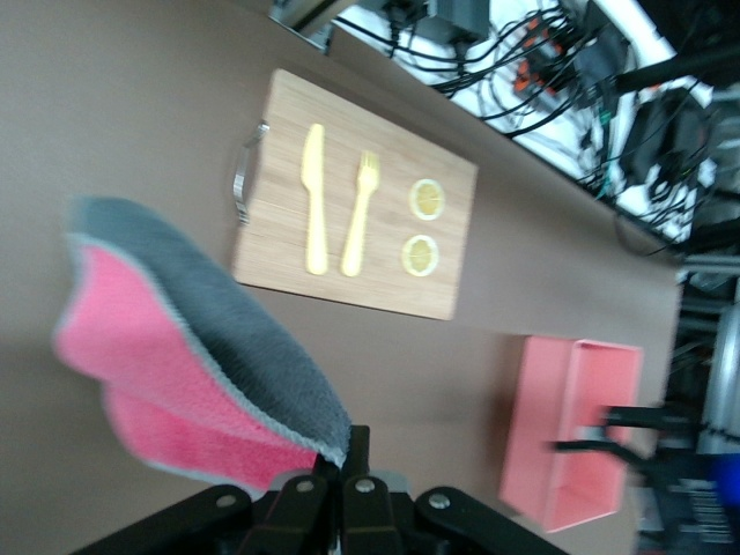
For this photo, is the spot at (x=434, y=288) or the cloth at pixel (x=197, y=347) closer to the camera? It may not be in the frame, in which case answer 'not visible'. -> The cloth at pixel (x=197, y=347)
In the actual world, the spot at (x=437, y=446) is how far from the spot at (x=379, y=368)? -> About 18.5 cm
